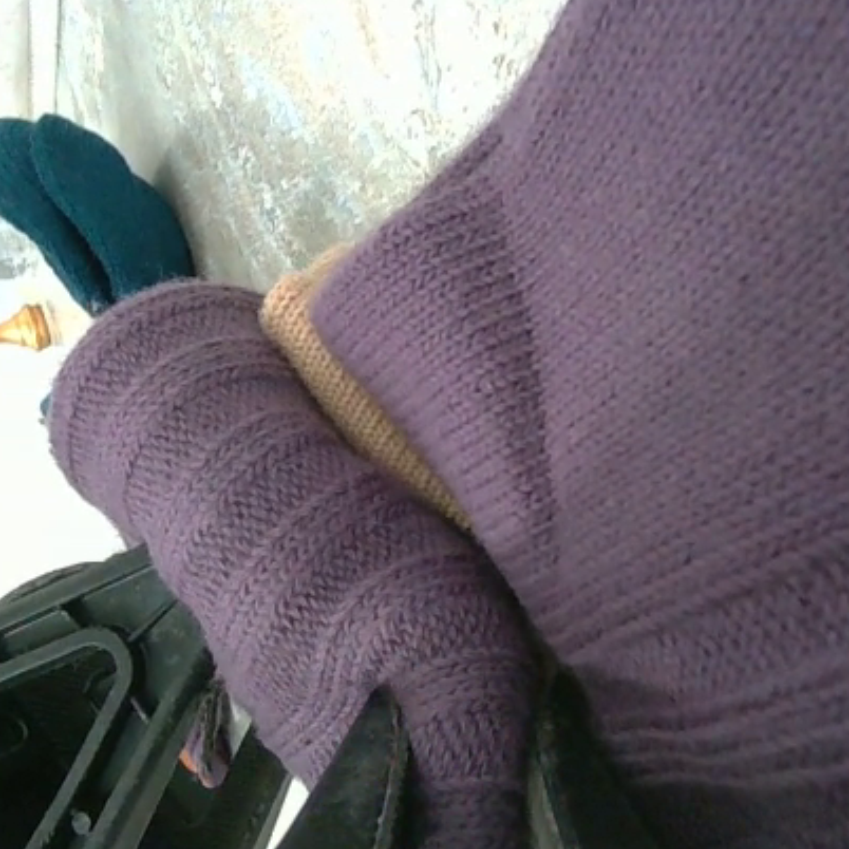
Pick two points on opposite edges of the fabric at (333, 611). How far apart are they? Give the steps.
True span ≈ 3.4 cm
Edges: (228, 688), (449, 528)
Apparent span = √((449 − 228)² + (688 − 528)²) = 273 px
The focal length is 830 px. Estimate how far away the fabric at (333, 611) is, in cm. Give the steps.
Distance = focal length × true span / apparent span = 830 × 3.4 / 273 = 10.3 cm
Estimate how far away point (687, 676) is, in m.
0.078
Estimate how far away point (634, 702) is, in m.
0.084
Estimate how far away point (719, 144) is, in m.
0.065
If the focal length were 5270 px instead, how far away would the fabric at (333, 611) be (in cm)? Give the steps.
Distance = focal length × true span / apparent span = 5270 × 3.4 / 273 = 65.6 cm
